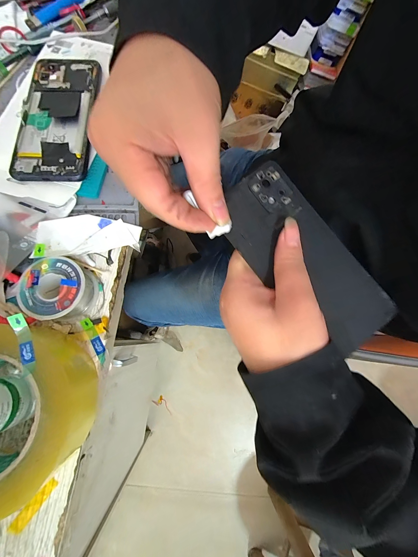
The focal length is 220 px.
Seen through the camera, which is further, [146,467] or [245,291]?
[146,467]

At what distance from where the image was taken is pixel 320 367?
135 mm

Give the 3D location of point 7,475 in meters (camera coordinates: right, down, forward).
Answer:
(-0.128, 0.126, 0.142)

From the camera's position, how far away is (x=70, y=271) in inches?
7.56

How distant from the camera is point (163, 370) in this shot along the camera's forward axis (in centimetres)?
89.9

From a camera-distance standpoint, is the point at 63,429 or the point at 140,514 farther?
the point at 140,514

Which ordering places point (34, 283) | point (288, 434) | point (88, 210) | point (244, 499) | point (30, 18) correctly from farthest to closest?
1. point (244, 499)
2. point (30, 18)
3. point (88, 210)
4. point (34, 283)
5. point (288, 434)

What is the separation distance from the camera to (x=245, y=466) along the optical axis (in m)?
0.826

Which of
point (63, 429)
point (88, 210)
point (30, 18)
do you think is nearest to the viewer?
point (63, 429)

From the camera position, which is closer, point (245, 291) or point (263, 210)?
point (245, 291)

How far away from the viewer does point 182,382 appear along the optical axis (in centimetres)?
89.1

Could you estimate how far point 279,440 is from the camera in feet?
0.436

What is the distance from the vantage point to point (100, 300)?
217 mm

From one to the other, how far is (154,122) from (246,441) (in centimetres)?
100.2

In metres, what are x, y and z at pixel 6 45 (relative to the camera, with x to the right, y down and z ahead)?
(-0.245, -0.282, 0.269)

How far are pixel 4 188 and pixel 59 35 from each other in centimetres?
22.7

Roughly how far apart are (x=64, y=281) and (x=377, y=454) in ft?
0.774

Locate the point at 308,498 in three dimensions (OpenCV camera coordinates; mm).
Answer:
(53, 117, 118)

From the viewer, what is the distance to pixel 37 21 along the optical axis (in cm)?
27.7

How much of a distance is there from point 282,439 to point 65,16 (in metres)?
0.512

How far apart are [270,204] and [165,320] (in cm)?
40.6

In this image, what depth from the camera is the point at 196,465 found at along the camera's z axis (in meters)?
0.839

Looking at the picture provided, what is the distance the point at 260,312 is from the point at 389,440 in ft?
0.311
